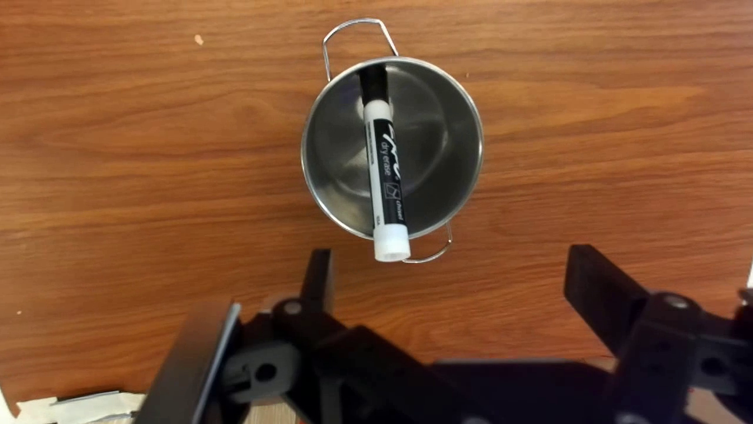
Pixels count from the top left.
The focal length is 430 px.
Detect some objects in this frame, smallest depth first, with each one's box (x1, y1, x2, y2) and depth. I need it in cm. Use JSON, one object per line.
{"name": "dry erase marker", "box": [359, 64, 411, 262], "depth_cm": 18.9}
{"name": "silver metal pot", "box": [301, 18, 483, 263], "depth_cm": 26.3}

